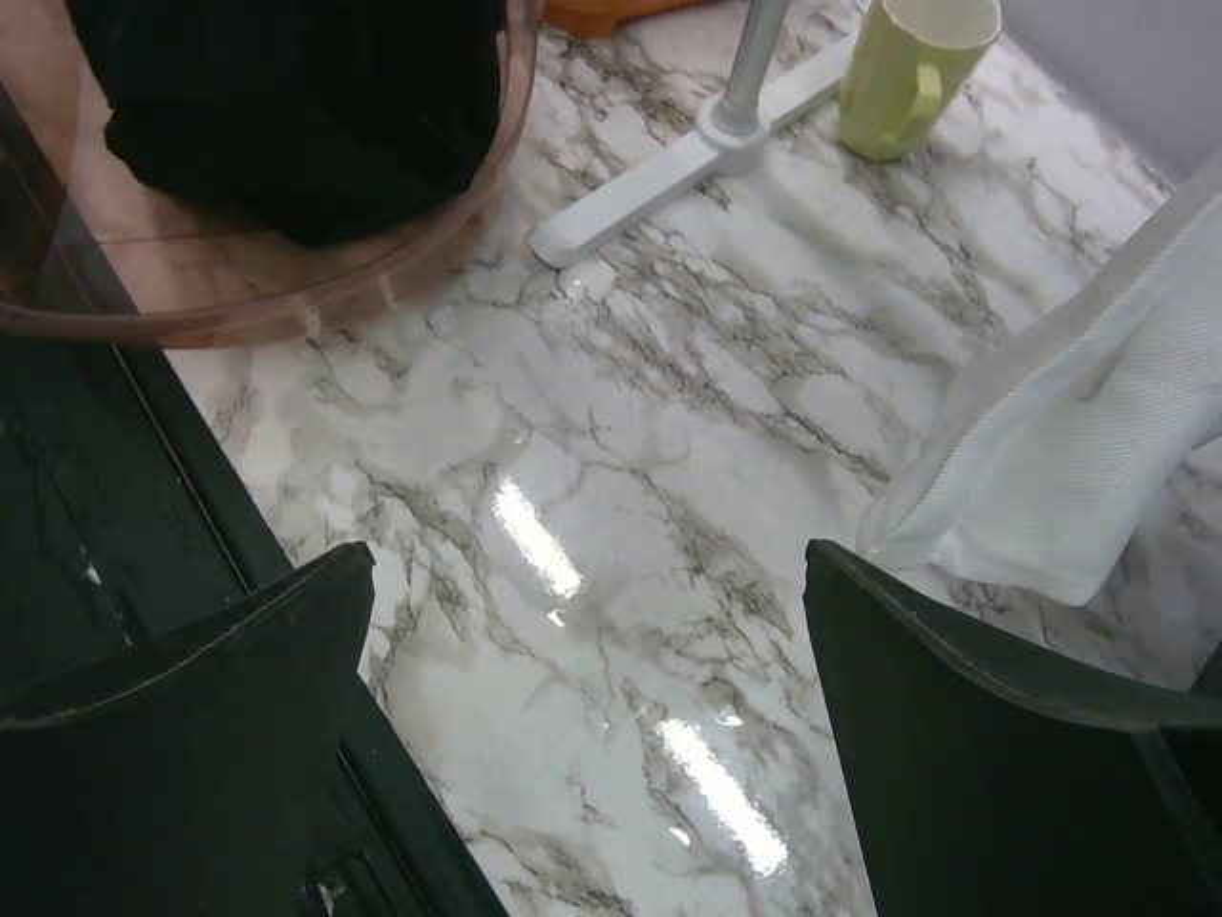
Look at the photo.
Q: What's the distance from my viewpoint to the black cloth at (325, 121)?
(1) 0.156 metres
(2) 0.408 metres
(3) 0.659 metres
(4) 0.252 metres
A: 2
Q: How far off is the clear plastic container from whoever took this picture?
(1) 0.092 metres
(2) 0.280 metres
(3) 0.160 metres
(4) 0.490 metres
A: 4
